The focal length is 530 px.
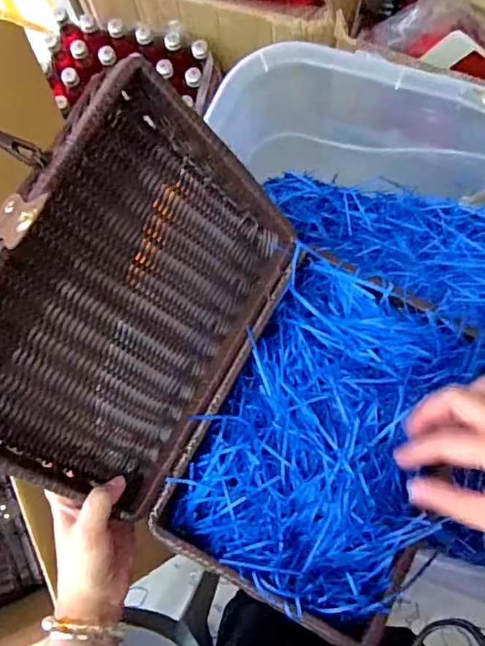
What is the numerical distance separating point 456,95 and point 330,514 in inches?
19.09

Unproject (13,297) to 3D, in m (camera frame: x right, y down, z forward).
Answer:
(-0.192, -0.020, 0.443)

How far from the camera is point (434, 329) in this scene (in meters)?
0.510

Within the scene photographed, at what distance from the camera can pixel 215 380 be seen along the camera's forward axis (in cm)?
50.0

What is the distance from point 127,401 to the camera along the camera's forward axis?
501 mm

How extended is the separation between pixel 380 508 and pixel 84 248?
0.358 meters

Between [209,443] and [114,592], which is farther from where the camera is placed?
[209,443]

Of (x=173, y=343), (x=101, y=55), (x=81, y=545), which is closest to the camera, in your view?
(x=81, y=545)

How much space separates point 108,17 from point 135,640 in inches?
47.29

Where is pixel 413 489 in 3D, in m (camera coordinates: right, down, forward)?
(0.121, 0.119, 0.376)

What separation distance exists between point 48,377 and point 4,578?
2.710 ft

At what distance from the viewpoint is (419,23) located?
3.023 ft

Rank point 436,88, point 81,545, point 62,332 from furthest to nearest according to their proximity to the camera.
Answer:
point 436,88 → point 62,332 → point 81,545

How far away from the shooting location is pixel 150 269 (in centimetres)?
50.6

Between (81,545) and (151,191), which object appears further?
(151,191)

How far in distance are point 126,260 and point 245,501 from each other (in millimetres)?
245

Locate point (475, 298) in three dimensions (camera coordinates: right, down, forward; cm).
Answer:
(28.6, -2.8, 68.0)

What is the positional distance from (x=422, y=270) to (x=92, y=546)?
1.857 ft

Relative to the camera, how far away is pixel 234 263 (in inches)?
21.92

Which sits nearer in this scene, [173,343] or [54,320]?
[54,320]

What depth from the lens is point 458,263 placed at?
0.732 meters

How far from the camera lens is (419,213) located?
82.7 centimetres

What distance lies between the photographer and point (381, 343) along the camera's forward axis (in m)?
0.509
